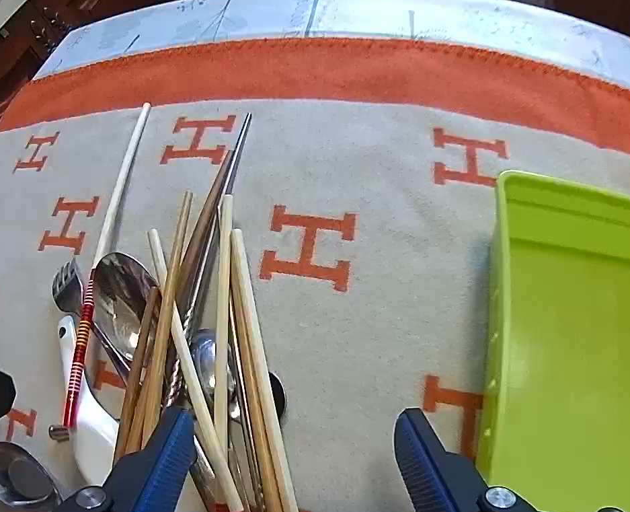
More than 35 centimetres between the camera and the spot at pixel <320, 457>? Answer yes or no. no
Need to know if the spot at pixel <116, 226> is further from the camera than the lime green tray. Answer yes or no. yes
